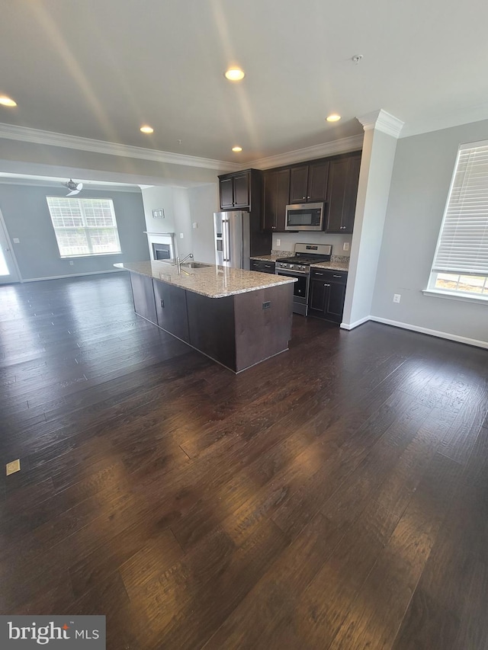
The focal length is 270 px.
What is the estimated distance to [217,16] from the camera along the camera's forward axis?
5.39 ft

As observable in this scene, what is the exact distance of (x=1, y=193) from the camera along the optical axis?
6.51 meters

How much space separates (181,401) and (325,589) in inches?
64.1

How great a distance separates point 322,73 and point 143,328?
3.60m

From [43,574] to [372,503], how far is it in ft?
5.47

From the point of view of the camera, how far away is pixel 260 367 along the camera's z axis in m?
2.99

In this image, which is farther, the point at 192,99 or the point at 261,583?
the point at 192,99

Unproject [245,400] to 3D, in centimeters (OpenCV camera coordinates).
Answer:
(2, 68, 242)

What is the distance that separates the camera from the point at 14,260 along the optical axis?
6.92 m

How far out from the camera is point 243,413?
2.26 metres

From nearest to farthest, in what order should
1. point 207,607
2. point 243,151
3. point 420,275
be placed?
point 207,607 < point 420,275 < point 243,151

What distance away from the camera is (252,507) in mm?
1506

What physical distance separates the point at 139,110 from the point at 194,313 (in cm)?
230

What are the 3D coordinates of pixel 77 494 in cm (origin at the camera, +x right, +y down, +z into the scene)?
(-98, 100, 158)

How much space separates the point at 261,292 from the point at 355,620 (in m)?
2.36

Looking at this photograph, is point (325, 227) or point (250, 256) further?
point (250, 256)

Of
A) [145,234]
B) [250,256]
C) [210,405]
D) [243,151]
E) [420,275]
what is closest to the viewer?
[210,405]

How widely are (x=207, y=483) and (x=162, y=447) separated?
1.50ft

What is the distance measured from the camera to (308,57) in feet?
6.71

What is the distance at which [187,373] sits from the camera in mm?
2873

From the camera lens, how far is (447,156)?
3.19 meters

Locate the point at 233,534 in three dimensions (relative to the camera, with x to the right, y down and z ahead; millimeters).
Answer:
(-53, 1072, 1371)

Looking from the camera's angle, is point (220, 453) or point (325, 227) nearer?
point (220, 453)
